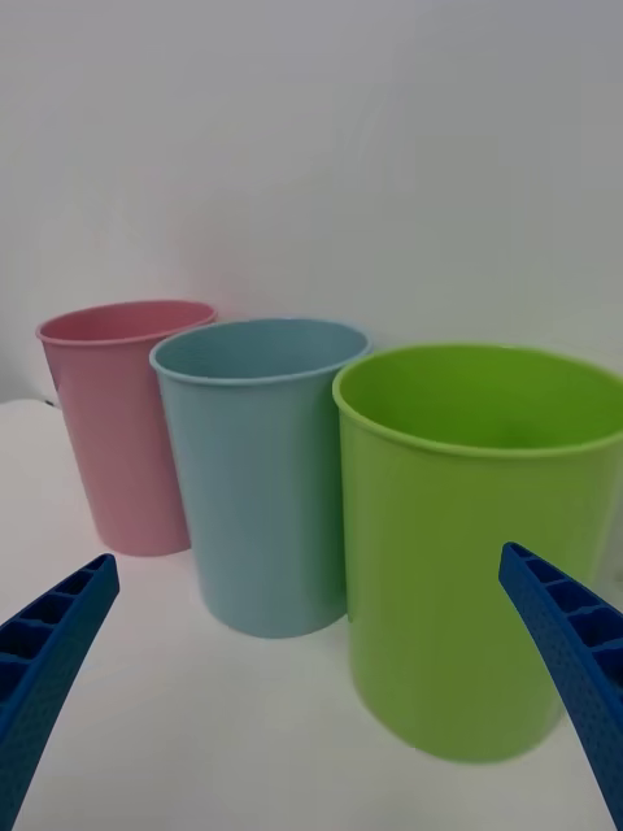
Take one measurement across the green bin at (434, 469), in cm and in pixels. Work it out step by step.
Physical size ≈ 26.3 cm
Edge pixels: (478, 346), (478, 760)
Apparent size = 760 - 346 = 414 px
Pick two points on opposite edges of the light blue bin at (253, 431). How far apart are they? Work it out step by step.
Physical size ≈ 26.2 cm
Edge pixels: (234, 627), (263, 319)
Apparent size = √((263 - 234)² + (627 - 319)²) = 309 px
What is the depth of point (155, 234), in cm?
55.4
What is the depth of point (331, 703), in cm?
35.4
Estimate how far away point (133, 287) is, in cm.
61.2
